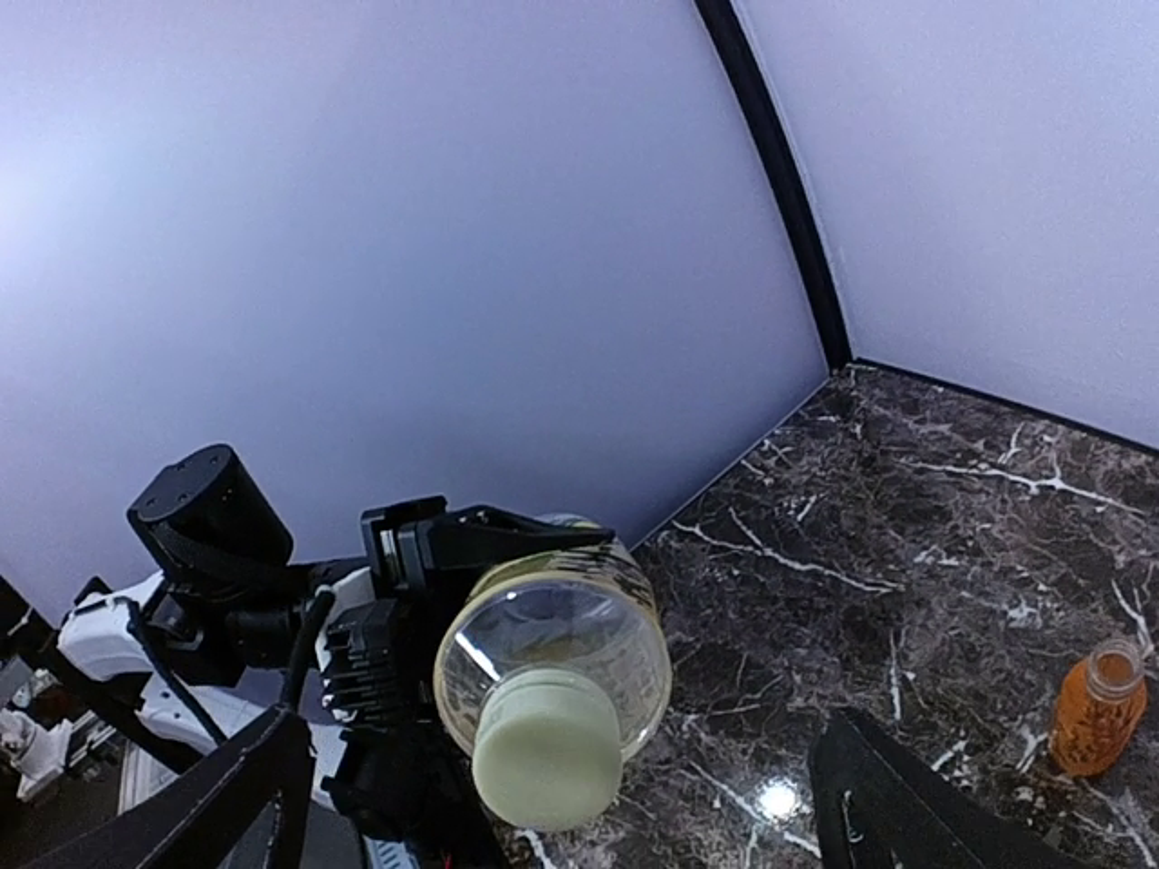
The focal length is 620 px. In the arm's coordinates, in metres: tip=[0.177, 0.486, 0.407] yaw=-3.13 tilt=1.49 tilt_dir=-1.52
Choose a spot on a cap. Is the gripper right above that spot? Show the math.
Cap: pixel (545, 759)
Where the gripper would land: (612, 798)
Gap right in the image ≈ -0.009 m
Gap up in the image ≈ 0.006 m
Image right, in the arm's axes = (cos(yaw), sin(yaw)) = (cos(-3.13), sin(-3.13)) = (-1.000, -0.012)
Image up, in the arm's axes = (-sin(yaw), cos(yaw)) = (0.012, -1.000)
Move = gap right × image right + gap up × image up = -0.009 × (-1.000, -0.012) + 0.006 × (0.012, -1.000) = (0.009, -0.006) m
Target = tip + move = (0.177, 0.486) + (0.009, -0.006) = (0.186, 0.480) m
Distance to move = √(0.009² + (-0.006)²) = 0.011 m
Lined up (within 0.02 m)? 0.011 < 0.02, so yes
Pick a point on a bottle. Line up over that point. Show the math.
Bottle: pixel (553, 670)
Where the gripper would land: (612, 798)
Gap right in the image ≈ -0.007 m
Gap up in the image ≈ 0.027 m
Image right, in the arm's axes = (cos(yaw), sin(yaw)) = (cos(-3.13), sin(-3.13)) = (-1.000, -0.012)
Image up, in the arm's axes = (-sin(yaw), cos(yaw)) = (0.012, -1.000)
Move = gap right × image right + gap up × image up = -0.007 × (-1.000, -0.012) + 0.027 × (0.012, -1.000) = (0.007, -0.027) m
Target = tip + move = (0.177, 0.486) + (0.007, -0.027) = (0.184, 0.459) m
Distance to move = √(0.007² + (-0.027)²) = 0.028 m
Lined up to begin with (within 0.02 m)? 0.028 ≥ 0.02, so no
